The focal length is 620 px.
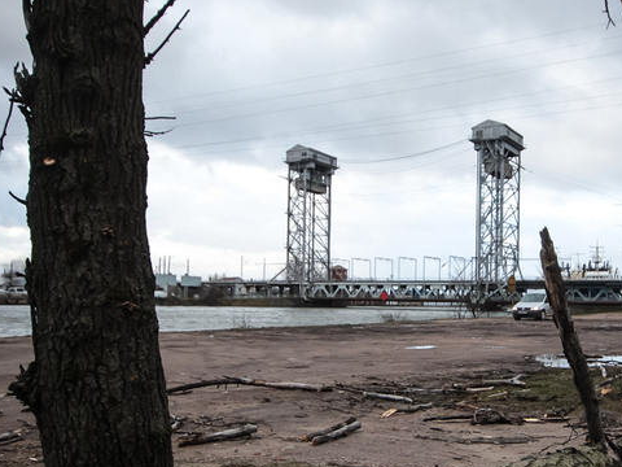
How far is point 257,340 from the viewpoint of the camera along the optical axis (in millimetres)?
17756

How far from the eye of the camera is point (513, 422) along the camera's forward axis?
18.5ft

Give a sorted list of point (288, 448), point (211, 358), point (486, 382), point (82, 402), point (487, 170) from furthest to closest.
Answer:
1. point (487, 170)
2. point (211, 358)
3. point (486, 382)
4. point (288, 448)
5. point (82, 402)

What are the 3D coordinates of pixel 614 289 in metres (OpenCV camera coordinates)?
(31.82, 5.84, 60.14)

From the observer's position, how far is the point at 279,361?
1206 cm

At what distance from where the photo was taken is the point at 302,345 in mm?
15978

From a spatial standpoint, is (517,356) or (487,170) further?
(487,170)

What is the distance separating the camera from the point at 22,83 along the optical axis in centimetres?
331

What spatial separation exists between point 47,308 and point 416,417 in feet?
13.4

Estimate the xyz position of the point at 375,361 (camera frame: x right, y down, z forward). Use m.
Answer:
(1.27, 2.52, 11.89)

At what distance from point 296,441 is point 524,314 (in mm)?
29168

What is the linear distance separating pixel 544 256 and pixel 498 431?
3042 millimetres

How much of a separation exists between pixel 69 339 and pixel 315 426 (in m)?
3.18

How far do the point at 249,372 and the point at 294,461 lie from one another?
5.95 m

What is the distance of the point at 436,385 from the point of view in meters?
8.29

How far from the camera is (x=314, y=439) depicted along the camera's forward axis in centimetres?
493

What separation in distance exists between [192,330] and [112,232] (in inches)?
815

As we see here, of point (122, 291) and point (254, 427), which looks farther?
point (254, 427)

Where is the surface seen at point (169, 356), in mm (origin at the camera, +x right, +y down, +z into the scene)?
(-2733, 2467, 12670)

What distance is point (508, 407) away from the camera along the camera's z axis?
650cm

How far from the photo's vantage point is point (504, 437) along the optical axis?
16.3 feet

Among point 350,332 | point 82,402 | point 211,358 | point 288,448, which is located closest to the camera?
point 82,402

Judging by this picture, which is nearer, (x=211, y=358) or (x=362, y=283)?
(x=211, y=358)
